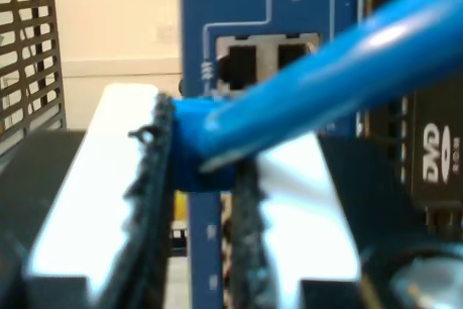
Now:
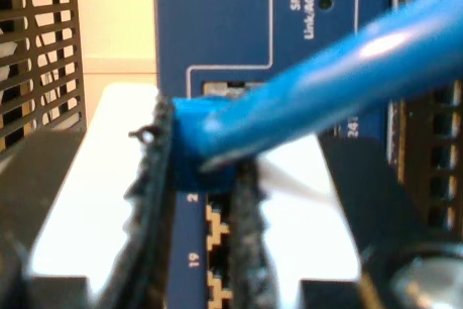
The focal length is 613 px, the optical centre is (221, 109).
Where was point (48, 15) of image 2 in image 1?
[27, 10]
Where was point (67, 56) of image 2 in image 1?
[45, 50]
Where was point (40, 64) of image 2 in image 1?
[25, 56]
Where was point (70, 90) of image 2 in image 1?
[49, 83]
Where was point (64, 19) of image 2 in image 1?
[41, 15]
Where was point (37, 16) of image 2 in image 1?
[20, 11]
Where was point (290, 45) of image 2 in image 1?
[283, 5]
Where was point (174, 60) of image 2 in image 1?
[194, 19]
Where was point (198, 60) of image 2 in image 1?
[212, 18]
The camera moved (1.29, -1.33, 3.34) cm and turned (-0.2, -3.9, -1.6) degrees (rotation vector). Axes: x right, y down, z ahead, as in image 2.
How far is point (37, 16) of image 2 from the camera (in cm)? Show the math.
In image 1: (20, 11)
Lens distortion: small
Without the rotation = (20, 11) rotated by (0.2, 3.9, 1.6) degrees = (68, 6)
Disparity in x = 68 - 37 = 31 px
Pixels from centre = 68 - 221 = -153 px
Depth = (focal length × move right - pixels from centre × move ahead) / disparity = (613 × 1.29 - (-153) × 3.34) / 31 = (790.77 - (-511.02)) / 31 = 1301.79 / 31 = 42.0 cm
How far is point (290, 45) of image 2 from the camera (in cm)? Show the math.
In image 1: (283, 5)
Lens distortion: small
Without the rotation = (283, 5) rotated by (0.2, 3.9, 1.6) degrees = (329, 4)
Disparity in y = 4 - 45 = -41 px
Pixels from centre = 4 - 109 = -105 px
Depth = (focal length × move down - pixels from centre × move ahead) / disparity = (613 × (-1.33) - (-105) × 3.34) / (-41) = (-815.29 - (-350.7)) / (-41) = -464.59 / (-41) = 11.3 cm
